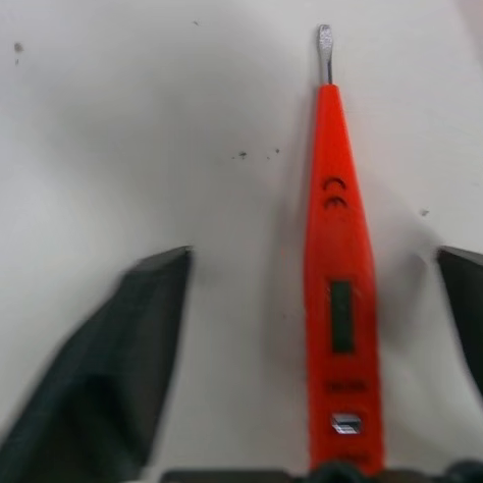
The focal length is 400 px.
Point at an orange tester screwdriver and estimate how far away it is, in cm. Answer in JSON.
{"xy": [338, 263], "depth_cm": 9.4}
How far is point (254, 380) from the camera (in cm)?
9.9
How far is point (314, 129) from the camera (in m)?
0.106
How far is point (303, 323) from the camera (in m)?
0.102
